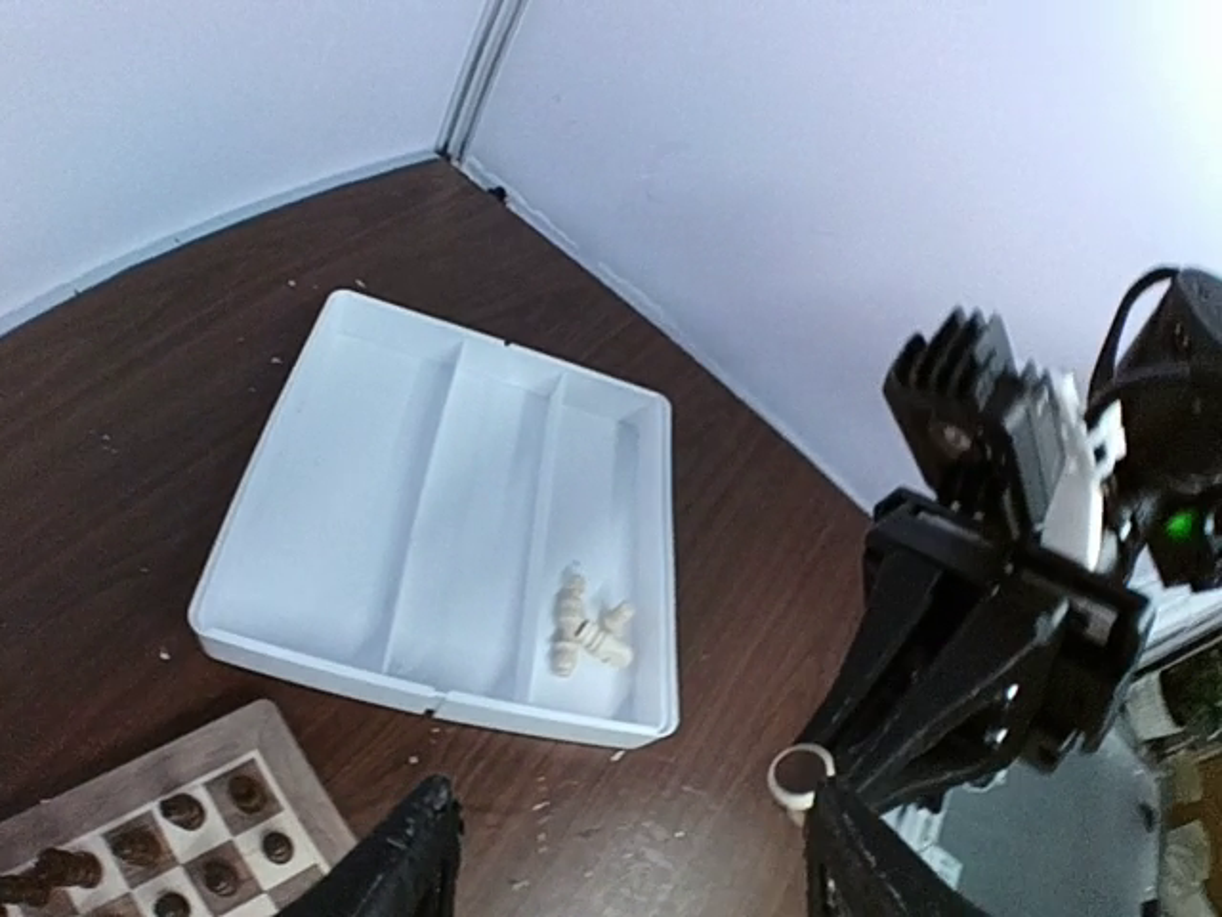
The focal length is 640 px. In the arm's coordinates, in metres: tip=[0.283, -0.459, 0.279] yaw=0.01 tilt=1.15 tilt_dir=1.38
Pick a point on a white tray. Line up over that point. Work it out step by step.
White tray: at (440, 467)
Spot straight below the gripper: (422, 872)
Offset right in the picture ≈ -0.031 m (measured in the arm's xy plane; from this camera angle, the point appears right of the landing spot)
Offset up in the picture ≈ 0.255 m
Picture right, in the arm's axes = (cos(yaw), sin(yaw)) = (cos(0.01), sin(0.01)) = (1.000, 0.010)
Picture up, in the arm's axes = (-sin(yaw), cos(yaw)) = (-0.010, 1.000)
Move = offset right · picture right + offset up · picture up = -0.031 · (1.000, 0.010) + 0.255 · (-0.010, 1.000) = (-0.034, 0.255) m
New position = tip + move = (0.283, -0.459) + (-0.034, 0.255) = (0.249, -0.204) m
Length of the move = √((-0.034)² + 0.255²) = 0.257 m
Already lined up (within 0.02 m)? 0.257 ≥ 0.02, so no
